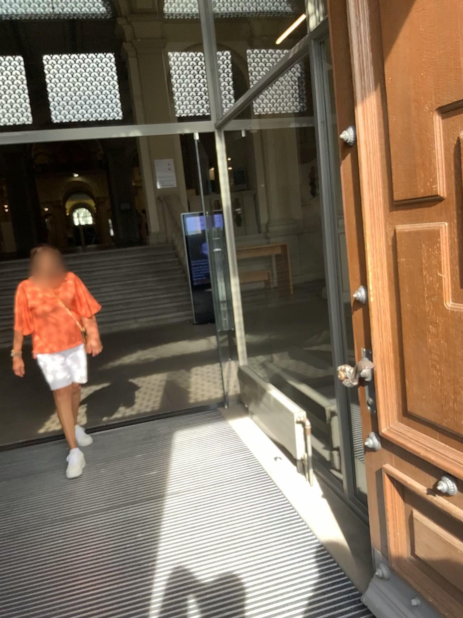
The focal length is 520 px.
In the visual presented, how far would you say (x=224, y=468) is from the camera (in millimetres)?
3301

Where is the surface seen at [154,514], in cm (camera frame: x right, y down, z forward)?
(-42, 116, 285)

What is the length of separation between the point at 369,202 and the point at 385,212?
7cm

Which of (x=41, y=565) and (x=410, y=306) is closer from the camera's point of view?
(x=410, y=306)

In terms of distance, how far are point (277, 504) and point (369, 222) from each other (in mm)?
1785

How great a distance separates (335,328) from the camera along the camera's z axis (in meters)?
2.36

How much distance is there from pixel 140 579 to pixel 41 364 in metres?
1.72

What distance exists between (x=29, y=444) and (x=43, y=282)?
4.57ft

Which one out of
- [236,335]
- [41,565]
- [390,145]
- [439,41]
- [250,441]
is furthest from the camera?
[236,335]

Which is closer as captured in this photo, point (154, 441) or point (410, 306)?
point (410, 306)

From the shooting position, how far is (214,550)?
8.09 feet

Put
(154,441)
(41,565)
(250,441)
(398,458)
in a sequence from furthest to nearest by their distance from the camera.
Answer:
1. (154,441)
2. (250,441)
3. (41,565)
4. (398,458)

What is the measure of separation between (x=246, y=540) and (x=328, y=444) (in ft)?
3.16

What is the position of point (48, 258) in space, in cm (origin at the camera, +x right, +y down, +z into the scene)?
(-123, -29, 349)

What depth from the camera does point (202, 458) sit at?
348 cm

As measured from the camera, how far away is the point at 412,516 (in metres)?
1.66

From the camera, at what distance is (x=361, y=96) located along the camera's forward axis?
1.53 meters

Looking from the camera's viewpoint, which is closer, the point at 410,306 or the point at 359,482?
the point at 410,306

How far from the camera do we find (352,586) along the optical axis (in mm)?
2117

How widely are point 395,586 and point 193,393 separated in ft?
10.2

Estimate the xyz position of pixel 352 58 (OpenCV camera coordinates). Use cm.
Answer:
(37, -74, 156)

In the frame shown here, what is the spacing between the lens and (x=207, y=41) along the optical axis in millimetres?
4066

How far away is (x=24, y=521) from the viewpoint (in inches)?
115
